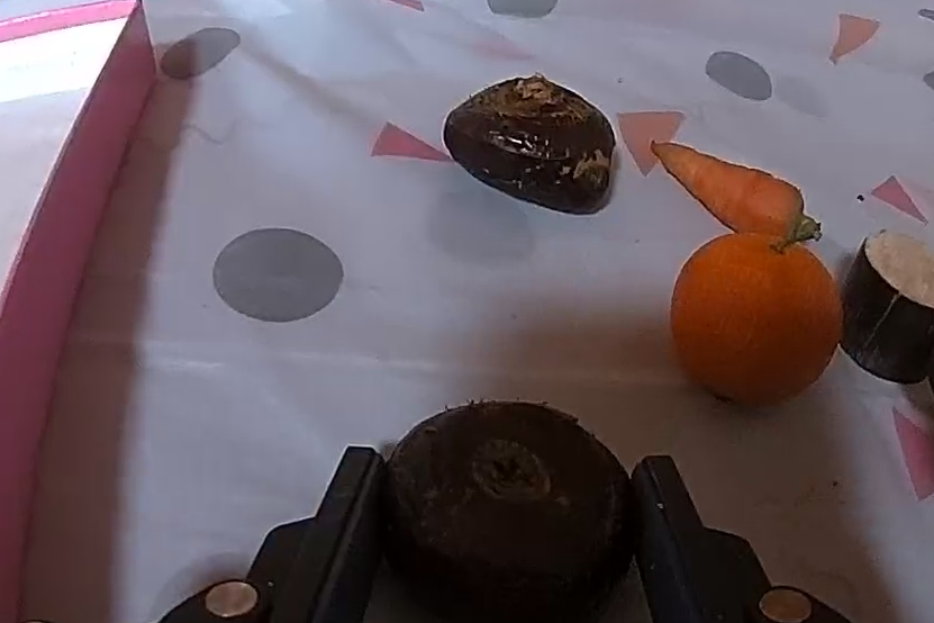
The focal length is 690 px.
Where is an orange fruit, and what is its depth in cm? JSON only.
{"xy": [758, 313], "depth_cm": 13.6}
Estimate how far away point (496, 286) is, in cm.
16.6
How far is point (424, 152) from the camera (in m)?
0.20
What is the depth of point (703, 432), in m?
0.14
